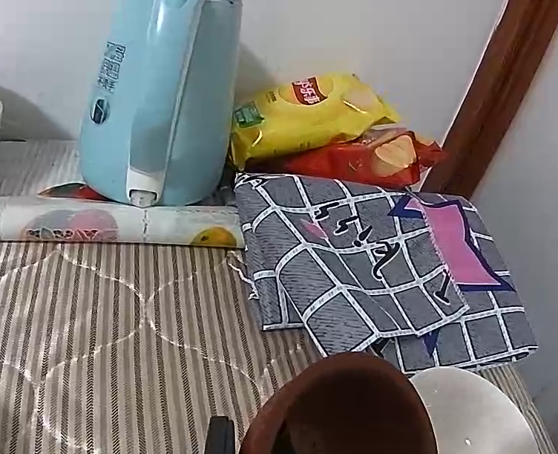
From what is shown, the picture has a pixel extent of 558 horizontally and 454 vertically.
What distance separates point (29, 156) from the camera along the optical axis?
44.2cm

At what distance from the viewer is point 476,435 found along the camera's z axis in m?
0.276

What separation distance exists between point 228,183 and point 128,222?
139mm

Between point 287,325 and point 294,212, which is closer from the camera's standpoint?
point 287,325

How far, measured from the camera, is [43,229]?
13.13 inches

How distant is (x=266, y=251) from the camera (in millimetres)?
344

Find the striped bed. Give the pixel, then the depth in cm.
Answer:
(30, 318), 28.6 cm

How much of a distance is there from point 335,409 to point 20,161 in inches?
17.28

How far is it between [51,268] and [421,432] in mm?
304

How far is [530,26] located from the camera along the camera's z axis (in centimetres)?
51.0

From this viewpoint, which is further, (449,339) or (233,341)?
(449,339)

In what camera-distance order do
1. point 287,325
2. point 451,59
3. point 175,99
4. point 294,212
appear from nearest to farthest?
point 175,99, point 287,325, point 294,212, point 451,59

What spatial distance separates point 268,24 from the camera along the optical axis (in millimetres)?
490

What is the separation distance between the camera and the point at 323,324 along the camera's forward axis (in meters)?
0.297

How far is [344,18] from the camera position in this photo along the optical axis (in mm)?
505

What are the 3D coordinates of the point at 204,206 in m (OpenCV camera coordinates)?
(-0.066, -0.018, 0.402)

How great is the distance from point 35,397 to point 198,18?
275 mm

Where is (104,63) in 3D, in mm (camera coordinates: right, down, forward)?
(-144, -146, 356)
